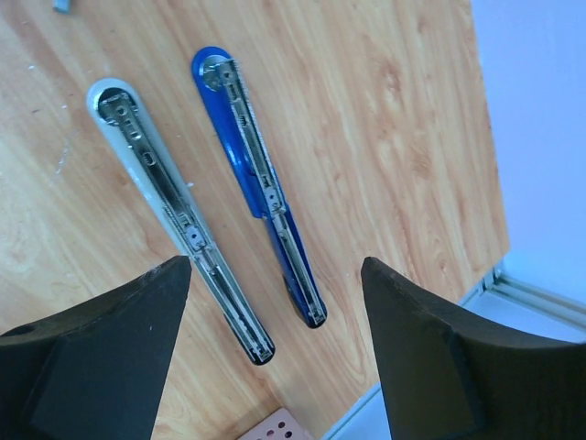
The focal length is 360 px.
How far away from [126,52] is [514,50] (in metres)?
0.425

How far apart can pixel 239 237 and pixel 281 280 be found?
2.83 inches

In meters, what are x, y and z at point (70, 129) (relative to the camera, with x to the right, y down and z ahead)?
(-0.160, -0.064, 0.256)

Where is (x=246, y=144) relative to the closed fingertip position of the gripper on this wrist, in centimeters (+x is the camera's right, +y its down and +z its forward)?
(-3.0, -8.1, 15.0)

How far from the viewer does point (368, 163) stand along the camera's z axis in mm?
403

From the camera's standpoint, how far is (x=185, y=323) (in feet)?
1.103

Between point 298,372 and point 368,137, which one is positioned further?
point 298,372

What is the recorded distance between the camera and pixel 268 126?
1.092ft

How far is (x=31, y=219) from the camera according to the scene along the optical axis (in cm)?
25.7

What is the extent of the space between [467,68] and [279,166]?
29.0 cm

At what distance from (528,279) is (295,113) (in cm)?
52.9

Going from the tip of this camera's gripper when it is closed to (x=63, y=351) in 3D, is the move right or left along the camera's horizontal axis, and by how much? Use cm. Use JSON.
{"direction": "left", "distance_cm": 3.7}

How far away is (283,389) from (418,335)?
0.375m

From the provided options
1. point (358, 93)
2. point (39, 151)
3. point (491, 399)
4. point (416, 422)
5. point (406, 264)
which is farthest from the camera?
point (406, 264)

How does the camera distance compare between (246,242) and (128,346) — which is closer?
(128,346)

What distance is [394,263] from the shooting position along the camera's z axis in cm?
46.3

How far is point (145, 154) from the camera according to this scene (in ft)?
0.858

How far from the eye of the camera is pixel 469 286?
0.564 metres

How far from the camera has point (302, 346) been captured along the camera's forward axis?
0.416m

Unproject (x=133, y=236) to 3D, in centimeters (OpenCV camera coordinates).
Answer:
(-13.1, 1.6, 29.5)

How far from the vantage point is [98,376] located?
0.260 ft

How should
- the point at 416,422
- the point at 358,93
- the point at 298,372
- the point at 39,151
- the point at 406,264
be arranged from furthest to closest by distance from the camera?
the point at 406,264, the point at 298,372, the point at 358,93, the point at 39,151, the point at 416,422

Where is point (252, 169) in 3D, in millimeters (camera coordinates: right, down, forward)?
(-33, -42, 311)

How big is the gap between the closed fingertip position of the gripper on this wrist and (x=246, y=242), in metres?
0.204

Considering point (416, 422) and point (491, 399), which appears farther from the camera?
point (416, 422)

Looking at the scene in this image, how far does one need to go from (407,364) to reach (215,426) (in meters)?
0.359

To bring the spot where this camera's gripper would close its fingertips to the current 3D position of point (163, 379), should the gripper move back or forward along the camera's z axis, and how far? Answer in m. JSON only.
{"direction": "back", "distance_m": 0.028}
